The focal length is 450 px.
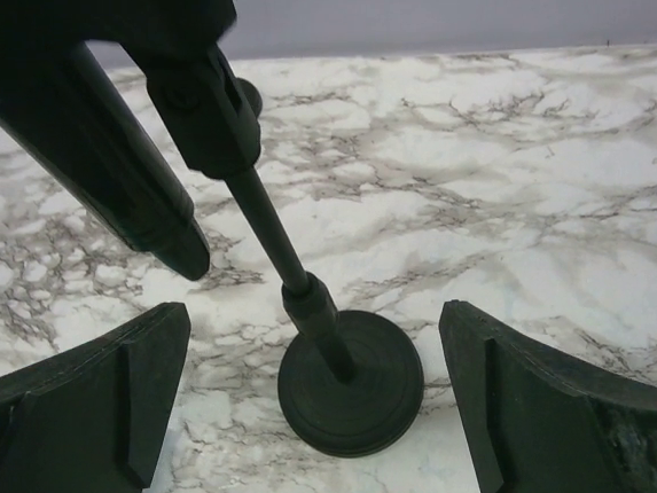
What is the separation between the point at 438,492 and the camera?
0.946ft

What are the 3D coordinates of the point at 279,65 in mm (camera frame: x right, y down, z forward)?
(-65, -237, 594)

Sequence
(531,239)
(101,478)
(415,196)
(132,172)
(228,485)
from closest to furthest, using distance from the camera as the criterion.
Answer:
(101,478), (132,172), (228,485), (531,239), (415,196)

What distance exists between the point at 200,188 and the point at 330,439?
30.3cm

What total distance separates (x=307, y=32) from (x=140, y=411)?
0.557 meters

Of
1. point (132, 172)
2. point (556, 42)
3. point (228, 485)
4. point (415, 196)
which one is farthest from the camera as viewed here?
point (556, 42)

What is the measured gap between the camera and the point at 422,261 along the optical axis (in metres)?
0.387

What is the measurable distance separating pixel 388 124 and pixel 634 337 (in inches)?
12.05

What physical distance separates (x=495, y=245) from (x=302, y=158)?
0.222 metres

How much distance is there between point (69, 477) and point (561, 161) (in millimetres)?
446

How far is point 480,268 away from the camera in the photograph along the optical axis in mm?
373

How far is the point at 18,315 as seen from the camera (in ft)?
1.454

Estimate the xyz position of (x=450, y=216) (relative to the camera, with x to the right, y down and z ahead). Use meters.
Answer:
(0.110, -0.027, 0.408)

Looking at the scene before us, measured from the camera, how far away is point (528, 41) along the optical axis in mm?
519

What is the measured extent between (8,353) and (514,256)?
1.536 feet

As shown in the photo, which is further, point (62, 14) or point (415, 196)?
point (415, 196)

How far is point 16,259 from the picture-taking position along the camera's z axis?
48.9cm

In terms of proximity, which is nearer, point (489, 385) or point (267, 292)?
point (489, 385)

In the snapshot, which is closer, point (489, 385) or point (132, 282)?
point (489, 385)

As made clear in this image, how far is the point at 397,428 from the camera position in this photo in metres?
0.308

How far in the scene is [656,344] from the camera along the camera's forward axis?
0.312 metres

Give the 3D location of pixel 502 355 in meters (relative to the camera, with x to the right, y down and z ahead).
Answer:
(0.038, 0.024, 0.097)

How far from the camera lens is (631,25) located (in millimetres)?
481
